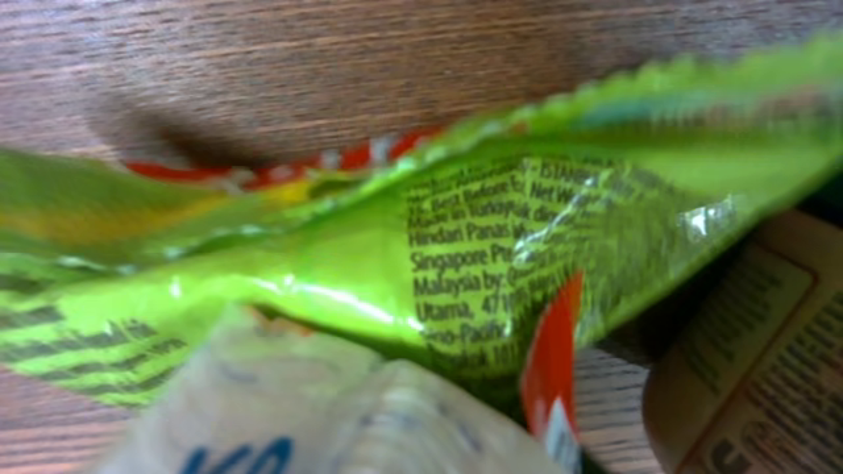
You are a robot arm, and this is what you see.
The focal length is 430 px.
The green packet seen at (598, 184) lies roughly 58 millimetres from the fingertips.
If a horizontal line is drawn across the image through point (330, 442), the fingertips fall above it.
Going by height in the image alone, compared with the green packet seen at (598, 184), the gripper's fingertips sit lower.
